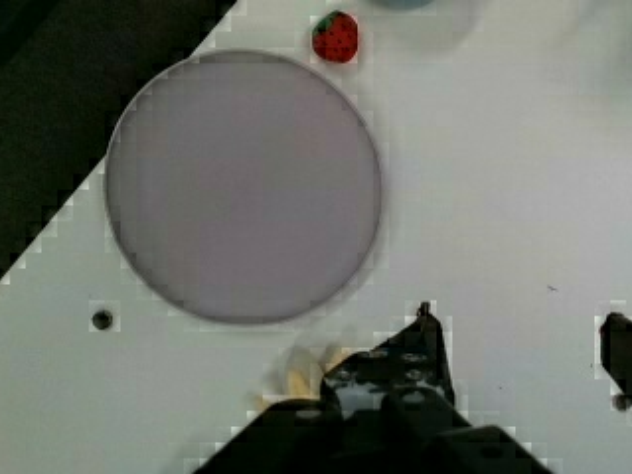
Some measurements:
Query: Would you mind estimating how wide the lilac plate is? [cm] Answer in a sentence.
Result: I'd put it at 23.1 cm.
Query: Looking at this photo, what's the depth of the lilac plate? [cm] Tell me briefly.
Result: Close to 51.9 cm.
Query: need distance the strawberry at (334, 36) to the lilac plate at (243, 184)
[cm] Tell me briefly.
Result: Estimated: 15.0 cm.
